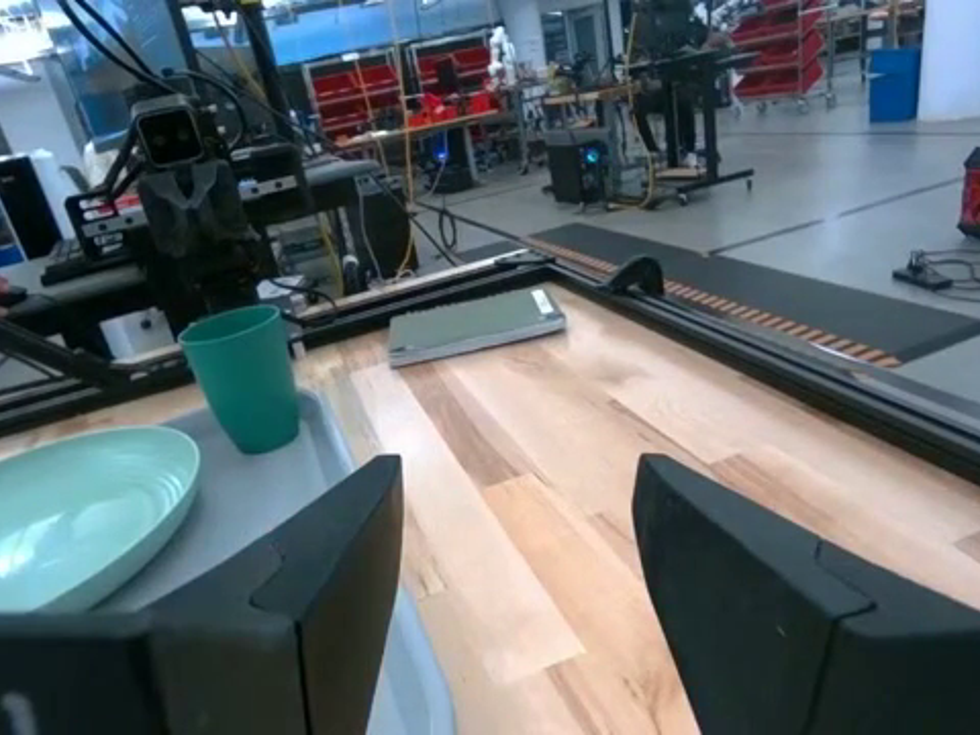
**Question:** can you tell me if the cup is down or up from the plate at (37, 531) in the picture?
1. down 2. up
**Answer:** 2

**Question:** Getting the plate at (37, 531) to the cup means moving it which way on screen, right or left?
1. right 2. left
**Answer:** 1

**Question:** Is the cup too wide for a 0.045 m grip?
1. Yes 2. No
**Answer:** 1

